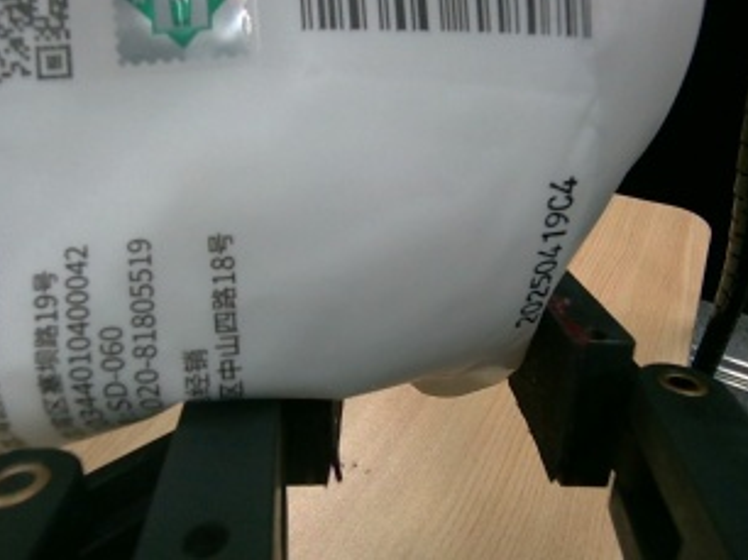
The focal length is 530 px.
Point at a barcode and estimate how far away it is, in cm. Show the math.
Position in the image: (534, 3)
Edge pixels: (301, 6), (590, 6)
Span in the image = 590 − 301 = 289 px
True span ≈ 3.2 cm
Depth = focal length × true span ÷ span in the image = 530 × 3.2 ÷ 289 = 5.9 cm
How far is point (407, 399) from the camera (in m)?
0.224
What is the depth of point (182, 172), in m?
0.054
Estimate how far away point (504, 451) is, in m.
0.203
